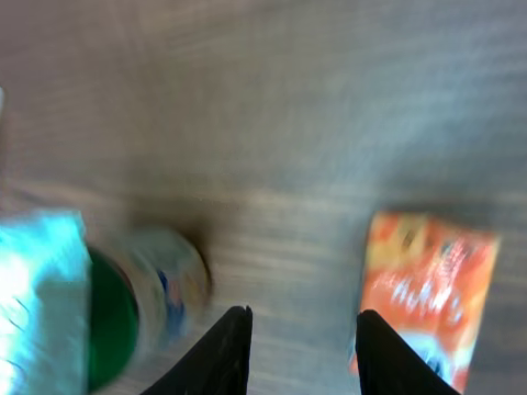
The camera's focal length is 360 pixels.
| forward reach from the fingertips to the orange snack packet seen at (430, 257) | 53 millimeters. |
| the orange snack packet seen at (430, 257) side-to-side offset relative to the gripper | 52 millimeters to the right. |
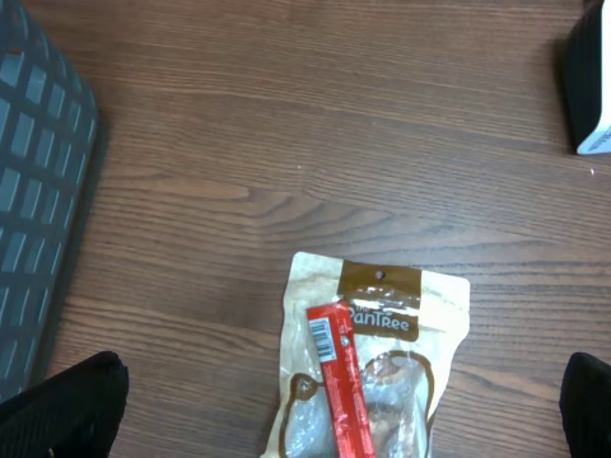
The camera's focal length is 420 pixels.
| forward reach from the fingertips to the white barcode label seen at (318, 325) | 190 millimeters. |
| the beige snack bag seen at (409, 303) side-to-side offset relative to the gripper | 59 millimeters to the right. |
